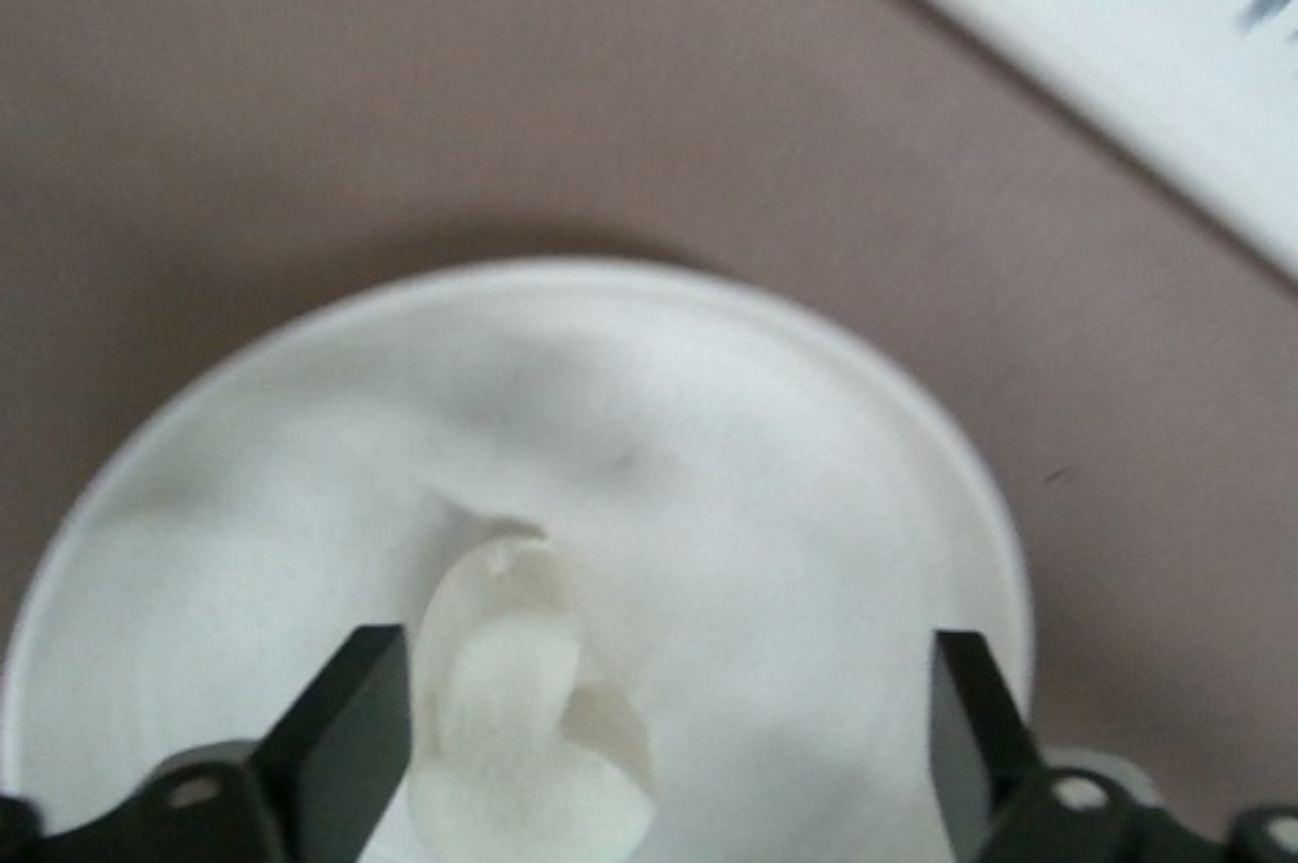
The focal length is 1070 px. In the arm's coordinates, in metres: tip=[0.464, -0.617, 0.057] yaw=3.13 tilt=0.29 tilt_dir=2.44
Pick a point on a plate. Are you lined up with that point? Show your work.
Plate: pixel (760, 501)
Where the gripper would land: (625, 552)
Error right in the image ≈ 0.028 m
Error up in the image ≈ 0.007 m
Image right, in the arm's axes = (cos(yaw), sin(yaw)) = (cos(3.13), sin(3.13)) = (-1.000, 0.012)
Image up, in the arm's axes = (-sin(yaw), cos(yaw)) = (-0.012, -1.000)
Move = error right * image right + error up * image up = 0.028 * (-1.000, 0.012) + 0.007 * (-0.012, -1.000) = (-0.028, -0.007) m
Target = tip + move = (0.464, -0.617) + (-0.028, -0.007) = (0.436, -0.624) m
Length of the move = sqrt((-0.028)^2 + (-0.007)^2) = 0.029 m
Lined up (within 0.02 m)? 0.029 >= 0.02, so no
